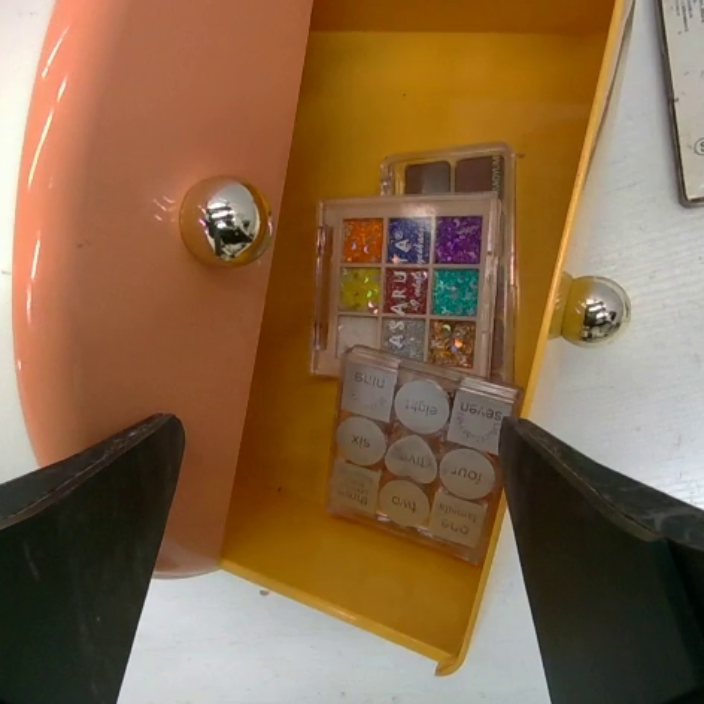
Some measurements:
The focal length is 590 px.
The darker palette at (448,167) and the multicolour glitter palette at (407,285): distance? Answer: 1.9 inches
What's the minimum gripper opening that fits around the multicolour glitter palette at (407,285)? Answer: 2.7 inches
